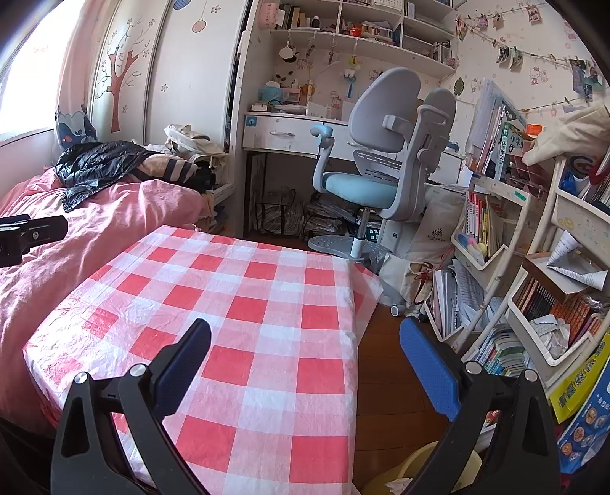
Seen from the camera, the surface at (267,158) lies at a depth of 160 centimeters.
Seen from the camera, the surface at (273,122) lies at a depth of 104 centimeters.
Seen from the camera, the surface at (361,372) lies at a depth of 72 centimeters.
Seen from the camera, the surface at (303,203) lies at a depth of 158 centimeters.
